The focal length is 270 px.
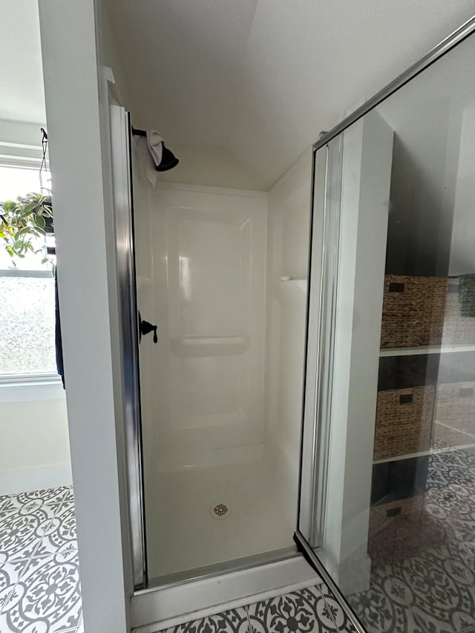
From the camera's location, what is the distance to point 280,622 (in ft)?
3.22

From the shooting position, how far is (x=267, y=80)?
3.53 ft

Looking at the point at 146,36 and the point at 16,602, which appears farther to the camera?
the point at 16,602

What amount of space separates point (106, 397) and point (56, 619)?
3.36ft

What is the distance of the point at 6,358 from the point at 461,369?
2.37 metres

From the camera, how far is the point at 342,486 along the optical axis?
1.14 meters

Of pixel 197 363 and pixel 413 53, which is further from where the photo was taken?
pixel 197 363

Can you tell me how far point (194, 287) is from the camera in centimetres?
192

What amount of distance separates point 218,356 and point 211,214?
1024 mm

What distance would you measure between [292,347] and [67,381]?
117cm

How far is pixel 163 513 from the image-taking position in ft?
5.15

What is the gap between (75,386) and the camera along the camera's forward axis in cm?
76

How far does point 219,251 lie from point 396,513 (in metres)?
1.70

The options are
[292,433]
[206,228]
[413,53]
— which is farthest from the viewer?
[206,228]

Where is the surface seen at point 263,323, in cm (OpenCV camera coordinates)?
(20, 6, 205)

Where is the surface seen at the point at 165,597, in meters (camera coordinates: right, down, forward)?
(-0.27, 1.06, 1.01)

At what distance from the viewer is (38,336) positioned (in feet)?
5.76

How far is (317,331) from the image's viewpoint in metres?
1.22

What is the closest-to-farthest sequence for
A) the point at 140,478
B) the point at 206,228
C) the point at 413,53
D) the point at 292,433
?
the point at 413,53
the point at 140,478
the point at 292,433
the point at 206,228

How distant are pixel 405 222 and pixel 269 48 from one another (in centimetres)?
79

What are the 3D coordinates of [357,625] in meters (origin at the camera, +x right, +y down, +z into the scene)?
(0.43, 1.10, 0.96)

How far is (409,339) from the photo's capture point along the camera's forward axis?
41.7 inches

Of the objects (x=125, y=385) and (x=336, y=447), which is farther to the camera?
(x=336, y=447)
